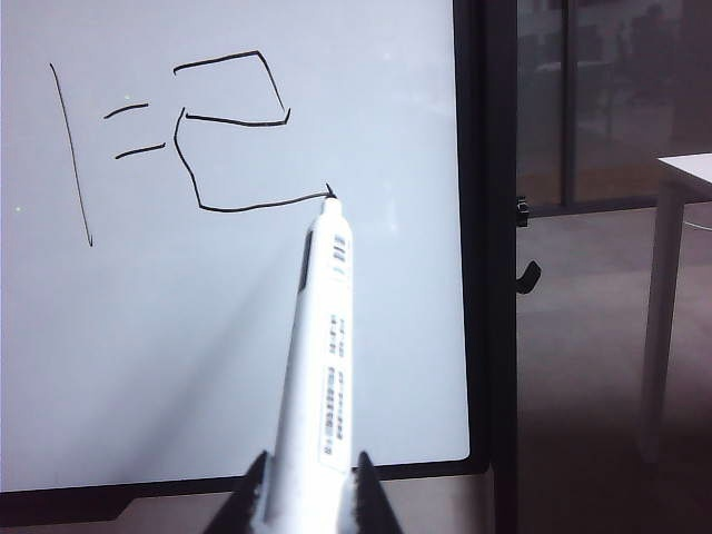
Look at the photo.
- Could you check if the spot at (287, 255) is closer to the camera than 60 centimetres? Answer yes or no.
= Yes
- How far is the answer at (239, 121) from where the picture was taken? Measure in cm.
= 35.1
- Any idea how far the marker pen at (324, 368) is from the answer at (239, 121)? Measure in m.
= 0.282
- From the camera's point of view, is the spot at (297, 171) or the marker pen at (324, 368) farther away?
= spot at (297, 171)
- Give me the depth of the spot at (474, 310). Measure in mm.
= 397
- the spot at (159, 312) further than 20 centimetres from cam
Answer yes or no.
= Yes
